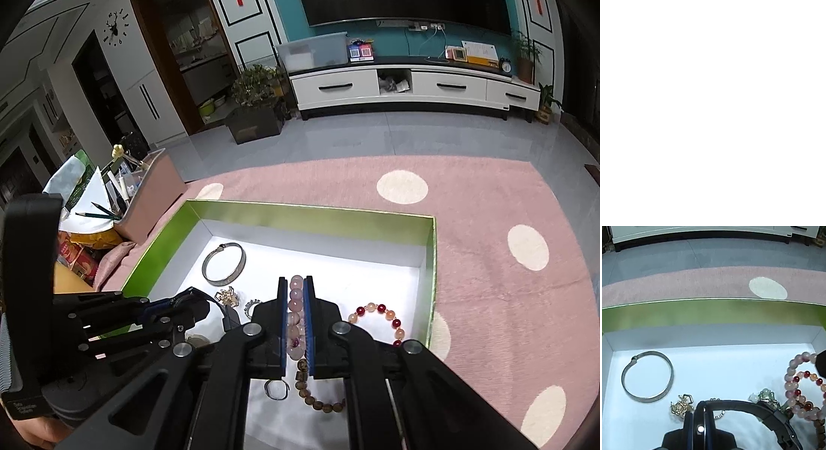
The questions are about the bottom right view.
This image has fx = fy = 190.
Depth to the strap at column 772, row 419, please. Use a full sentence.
Along the camera's viewing axis, the strap at column 772, row 419 is 11.8cm out.
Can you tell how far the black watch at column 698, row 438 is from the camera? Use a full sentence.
The black watch at column 698, row 438 lies at roughly 9.2cm from the camera.
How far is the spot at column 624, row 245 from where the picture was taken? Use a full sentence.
The camera sees the spot at column 624, row 245 at a depth of 136.1cm.
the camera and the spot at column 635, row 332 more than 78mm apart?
yes
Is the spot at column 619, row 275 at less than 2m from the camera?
yes
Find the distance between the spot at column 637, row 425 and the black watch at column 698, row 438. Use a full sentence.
The distance separating the spot at column 637, row 425 and the black watch at column 698, row 438 is roughly 10.0cm.
